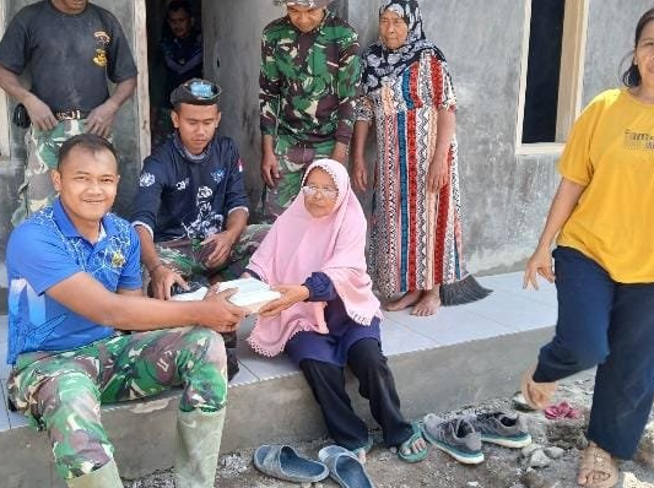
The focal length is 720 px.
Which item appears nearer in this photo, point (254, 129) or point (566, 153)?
point (566, 153)

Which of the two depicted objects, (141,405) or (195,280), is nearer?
(141,405)

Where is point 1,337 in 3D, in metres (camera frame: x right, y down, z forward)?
(-1.58, 0.46, 3.46)

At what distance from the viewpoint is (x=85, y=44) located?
356 centimetres

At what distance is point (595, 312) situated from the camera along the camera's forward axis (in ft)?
8.93

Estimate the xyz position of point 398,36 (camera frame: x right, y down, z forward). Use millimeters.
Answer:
(384, -1126, 3924)

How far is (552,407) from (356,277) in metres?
1.29

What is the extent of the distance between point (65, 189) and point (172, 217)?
4.22ft

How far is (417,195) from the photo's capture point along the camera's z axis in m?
4.10

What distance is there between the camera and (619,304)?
9.19ft

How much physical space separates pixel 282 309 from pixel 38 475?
1.10 metres

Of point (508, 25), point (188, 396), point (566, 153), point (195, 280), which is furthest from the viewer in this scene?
point (508, 25)

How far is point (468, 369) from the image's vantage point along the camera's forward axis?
3.63 m

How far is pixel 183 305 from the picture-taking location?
241 centimetres

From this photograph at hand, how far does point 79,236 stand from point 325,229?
1.16m

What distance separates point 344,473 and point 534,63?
3708 mm

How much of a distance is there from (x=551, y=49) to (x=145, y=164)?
3.36m

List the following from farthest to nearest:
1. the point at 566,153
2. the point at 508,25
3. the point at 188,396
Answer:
the point at 508,25 > the point at 566,153 > the point at 188,396

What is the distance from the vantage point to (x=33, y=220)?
7.57 feet

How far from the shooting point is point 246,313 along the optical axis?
2.55 metres

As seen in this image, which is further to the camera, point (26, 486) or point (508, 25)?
point (508, 25)

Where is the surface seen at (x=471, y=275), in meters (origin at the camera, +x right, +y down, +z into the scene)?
(0.92, 0.20, 4.67)

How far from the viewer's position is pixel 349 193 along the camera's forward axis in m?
3.20
